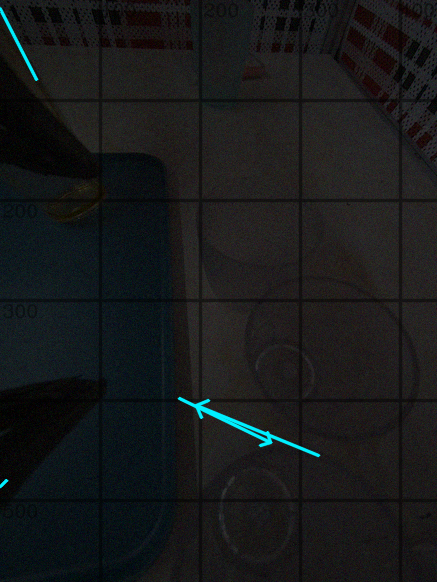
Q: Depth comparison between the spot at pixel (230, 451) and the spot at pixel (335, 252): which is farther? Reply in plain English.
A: I think the spot at pixel (335, 252).
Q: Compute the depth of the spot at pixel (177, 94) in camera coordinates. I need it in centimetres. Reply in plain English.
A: About 40.4 centimeters.
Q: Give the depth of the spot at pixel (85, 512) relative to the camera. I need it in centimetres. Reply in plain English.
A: Estimated at 16.3 centimeters.
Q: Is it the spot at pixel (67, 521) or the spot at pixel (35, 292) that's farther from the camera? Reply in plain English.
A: The spot at pixel (35, 292), by depth.
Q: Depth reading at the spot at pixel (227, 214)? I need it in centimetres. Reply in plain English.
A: The camera is 15.6 centimeters from the spot at pixel (227, 214).
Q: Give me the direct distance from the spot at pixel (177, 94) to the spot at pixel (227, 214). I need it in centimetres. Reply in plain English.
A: Close to 39.1 centimeters.
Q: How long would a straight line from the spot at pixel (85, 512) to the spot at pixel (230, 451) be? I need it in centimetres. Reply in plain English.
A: Roughly 9.1 centimeters.
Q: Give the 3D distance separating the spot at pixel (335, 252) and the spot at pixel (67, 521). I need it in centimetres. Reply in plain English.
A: About 29.7 centimeters, straight-line.
